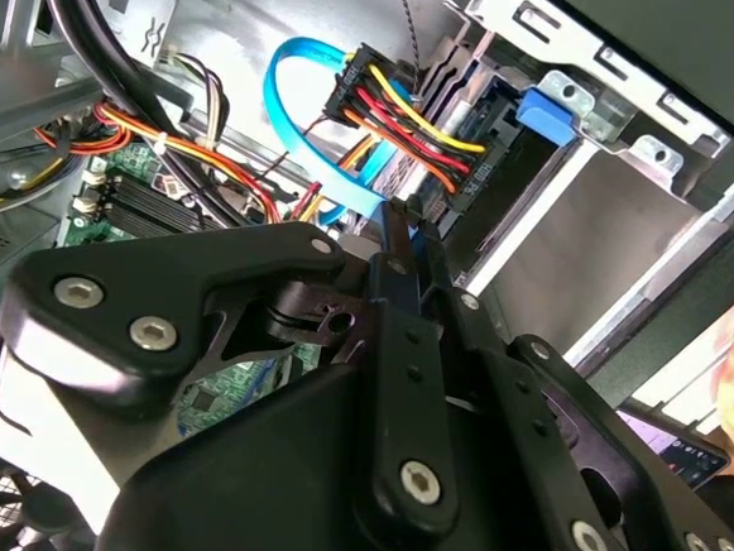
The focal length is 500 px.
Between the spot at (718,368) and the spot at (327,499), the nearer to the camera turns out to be the spot at (327,499).
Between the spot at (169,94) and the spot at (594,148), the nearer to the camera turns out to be the spot at (594,148).
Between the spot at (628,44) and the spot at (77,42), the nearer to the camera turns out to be the spot at (628,44).
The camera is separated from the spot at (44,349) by 0.07 m.
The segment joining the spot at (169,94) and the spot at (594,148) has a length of 0.24 m.
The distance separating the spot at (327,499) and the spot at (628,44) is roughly 0.12 m.
